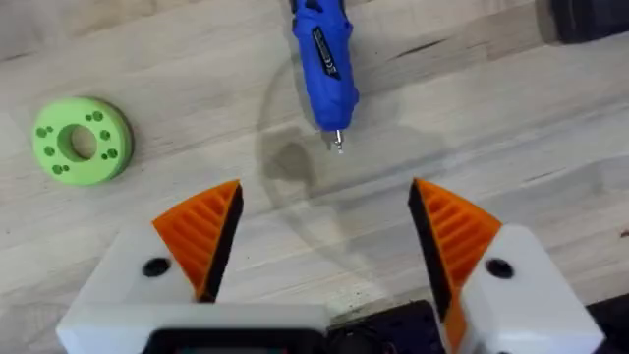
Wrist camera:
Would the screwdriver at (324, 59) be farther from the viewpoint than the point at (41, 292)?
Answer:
nope
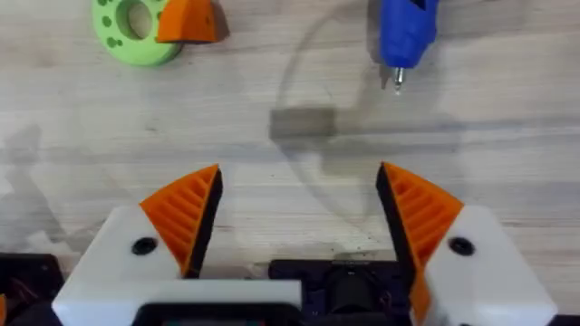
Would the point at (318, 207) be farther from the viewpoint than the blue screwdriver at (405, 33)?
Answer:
yep
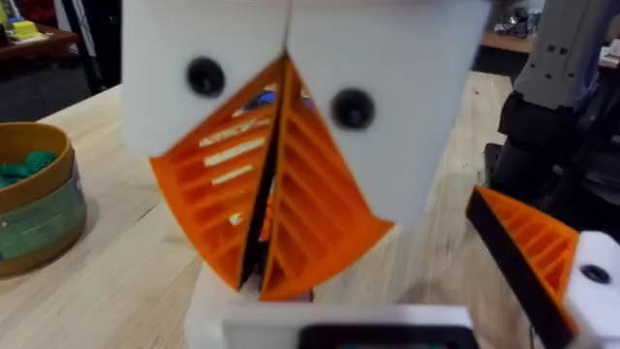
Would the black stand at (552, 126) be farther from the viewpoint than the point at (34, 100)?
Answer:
nope
